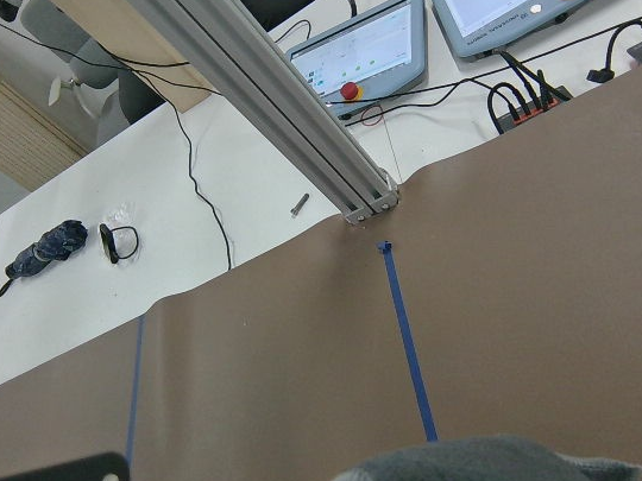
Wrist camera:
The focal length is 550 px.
1. closer one? point column 369, row 274 / point column 381, row 69
The nearer to the camera, of point column 369, row 274 and point column 381, row 69, is point column 369, row 274.
2. Give me the range from the camera to point column 637, row 50. Use cm.
In camera coordinates, point column 637, row 50 has a depth of 66.2 cm.
3. What margin of depth does point column 169, row 441 have over point column 442, row 352, in cm?
The camera's distance to point column 169, row 441 is greater than its distance to point column 442, row 352 by 14.5 cm.
4. Tell me if point column 232, row 450 is nearer to the camera than 50 cm. True or false?
False.
5. is point column 429, row 397 further away than 33 cm from cam
True or false?
True.
6. Determine the distance from point column 442, row 352 to point column 169, row 441. Use cm.
The actual distance between point column 442, row 352 and point column 169, row 441 is close to 36.3 cm.
